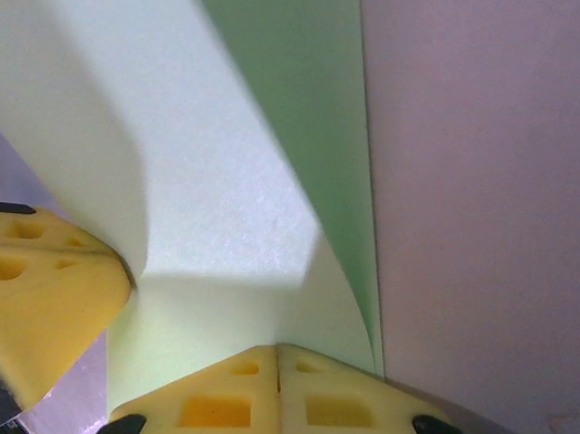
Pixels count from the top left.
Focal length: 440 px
<question>Which has the lower depth value, the spot at column 96, row 426 or the spot at column 393, row 350?</question>
<answer>the spot at column 393, row 350</answer>
<question>Is it more than 5 in from the camera to the spot at column 236, row 157? Yes or no?</question>
<answer>no</answer>
<question>Which object has the greater depth, the spot at column 178, row 319 or the spot at column 133, row 75?</question>
<answer>the spot at column 178, row 319</answer>
<question>How far are the spot at column 96, row 426 and the spot at column 133, row 75 from each other in inches?</question>
<answer>8 in</answer>
<question>What's the distance to the spot at column 204, row 350 from the camera position in inches?</question>
<answer>4 in</answer>
<question>What's the spatial distance between the spot at column 393, row 350 and the spot at column 82, row 215 in inches?</question>
<answer>4 in</answer>
<question>From where this photo was taken, how far away is the spot at column 82, row 215 in inches?</question>
<answer>5 in</answer>
